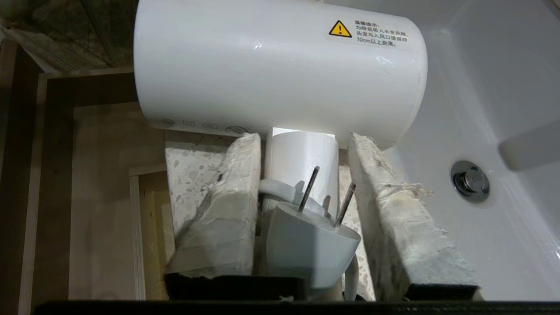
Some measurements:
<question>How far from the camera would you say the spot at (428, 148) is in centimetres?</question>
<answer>35.6</answer>
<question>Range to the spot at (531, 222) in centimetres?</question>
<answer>33.4</answer>
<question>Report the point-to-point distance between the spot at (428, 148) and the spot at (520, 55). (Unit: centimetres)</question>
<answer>15.8</answer>
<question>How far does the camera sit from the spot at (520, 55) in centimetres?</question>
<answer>34.3</answer>
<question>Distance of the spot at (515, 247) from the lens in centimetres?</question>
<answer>31.9</answer>
